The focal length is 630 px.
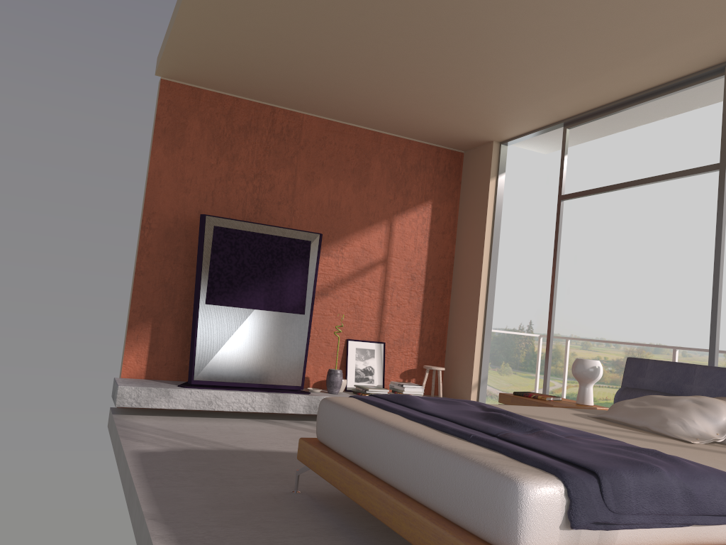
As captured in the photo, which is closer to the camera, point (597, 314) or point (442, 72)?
point (442, 72)

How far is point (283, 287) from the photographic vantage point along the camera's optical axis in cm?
606

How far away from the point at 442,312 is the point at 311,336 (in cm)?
162

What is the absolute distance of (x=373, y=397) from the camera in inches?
145

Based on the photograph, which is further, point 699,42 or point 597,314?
point 597,314

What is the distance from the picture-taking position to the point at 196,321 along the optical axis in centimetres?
569

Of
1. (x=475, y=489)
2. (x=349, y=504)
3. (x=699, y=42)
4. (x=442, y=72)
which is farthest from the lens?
(x=442, y=72)

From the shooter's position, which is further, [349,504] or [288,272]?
[288,272]

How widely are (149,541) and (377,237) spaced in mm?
4687

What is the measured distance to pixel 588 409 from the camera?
4582 millimetres

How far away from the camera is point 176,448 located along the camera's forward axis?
440cm

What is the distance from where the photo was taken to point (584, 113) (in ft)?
19.2

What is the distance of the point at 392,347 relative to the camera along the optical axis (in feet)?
23.0

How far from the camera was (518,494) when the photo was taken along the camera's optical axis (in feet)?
6.52

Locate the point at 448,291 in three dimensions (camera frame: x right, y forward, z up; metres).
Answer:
(1.00, 7.34, -0.22)

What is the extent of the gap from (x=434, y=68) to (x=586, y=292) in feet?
62.5

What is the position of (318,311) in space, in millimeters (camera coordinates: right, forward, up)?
(-470, 6662, -409)

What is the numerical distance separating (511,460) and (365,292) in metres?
4.71

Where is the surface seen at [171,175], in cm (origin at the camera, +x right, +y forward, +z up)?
(-185, 608, 94)

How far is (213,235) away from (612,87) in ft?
12.2

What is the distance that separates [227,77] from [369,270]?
246 centimetres

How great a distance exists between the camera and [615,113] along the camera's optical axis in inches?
221

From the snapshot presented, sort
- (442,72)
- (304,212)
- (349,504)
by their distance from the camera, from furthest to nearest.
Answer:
(304,212) → (442,72) → (349,504)
